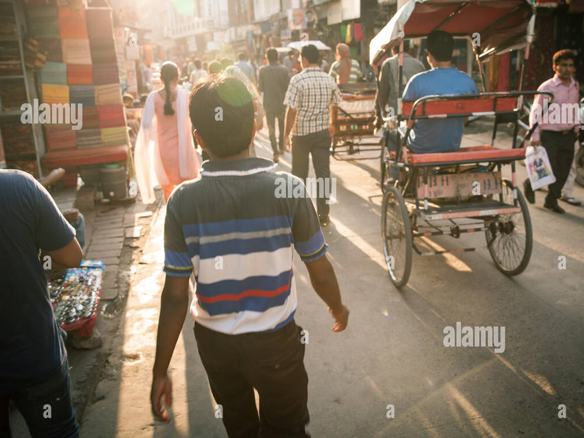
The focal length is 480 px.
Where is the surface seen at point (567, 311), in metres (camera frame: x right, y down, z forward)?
(2.33, 0.79, 4.04)

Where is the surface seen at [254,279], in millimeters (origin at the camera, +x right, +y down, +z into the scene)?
(-141, 230, 1849)

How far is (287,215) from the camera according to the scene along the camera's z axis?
6.04ft

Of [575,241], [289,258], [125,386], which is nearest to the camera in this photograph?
[289,258]

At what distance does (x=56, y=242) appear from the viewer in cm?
204

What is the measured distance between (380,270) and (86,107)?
6.02m

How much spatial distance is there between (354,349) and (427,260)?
200cm

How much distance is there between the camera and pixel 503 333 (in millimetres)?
3803

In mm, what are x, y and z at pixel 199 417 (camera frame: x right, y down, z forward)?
(-574, 1243, 3052)

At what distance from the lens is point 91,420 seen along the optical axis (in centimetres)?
309

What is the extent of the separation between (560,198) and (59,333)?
279 inches

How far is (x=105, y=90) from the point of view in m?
8.41

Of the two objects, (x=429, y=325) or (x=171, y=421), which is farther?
(x=429, y=325)

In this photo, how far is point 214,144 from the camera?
1.82m

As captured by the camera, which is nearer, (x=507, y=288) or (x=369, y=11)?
(x=507, y=288)

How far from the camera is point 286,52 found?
18983 millimetres

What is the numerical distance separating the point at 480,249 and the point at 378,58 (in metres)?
2.82

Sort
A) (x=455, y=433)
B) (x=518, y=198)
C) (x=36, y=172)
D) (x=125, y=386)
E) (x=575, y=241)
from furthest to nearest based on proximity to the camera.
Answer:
1. (x=36, y=172)
2. (x=575, y=241)
3. (x=518, y=198)
4. (x=125, y=386)
5. (x=455, y=433)

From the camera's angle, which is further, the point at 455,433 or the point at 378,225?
the point at 378,225

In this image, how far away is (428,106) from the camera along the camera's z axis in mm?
4331

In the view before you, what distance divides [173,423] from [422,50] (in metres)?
15.0

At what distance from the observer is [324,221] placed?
21.2 feet
